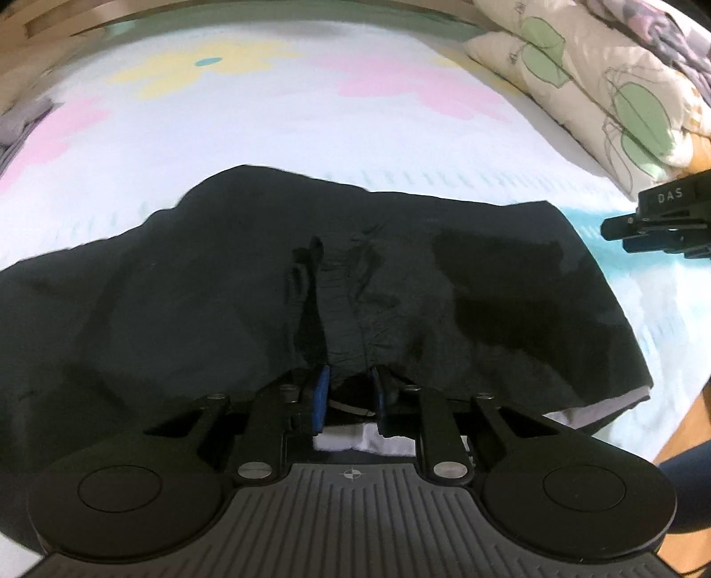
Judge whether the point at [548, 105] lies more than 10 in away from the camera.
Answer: Yep
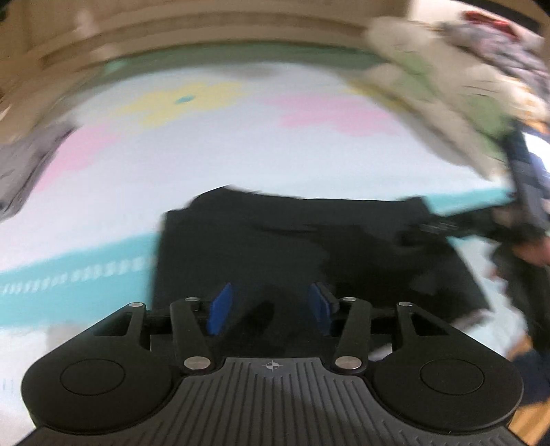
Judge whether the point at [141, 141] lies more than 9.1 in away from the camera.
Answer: Yep
